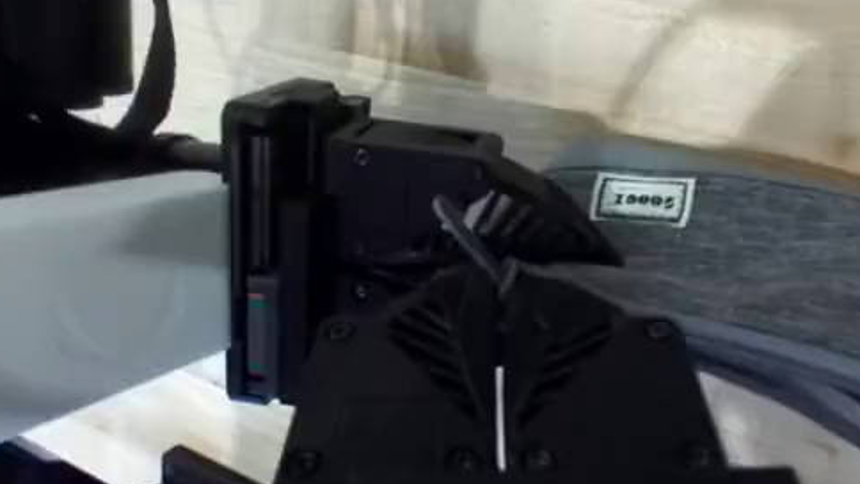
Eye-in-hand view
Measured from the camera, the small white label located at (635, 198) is 0.24 m away.
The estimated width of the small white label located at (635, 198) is 0.02 m.
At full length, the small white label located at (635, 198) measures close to 0.04 m.
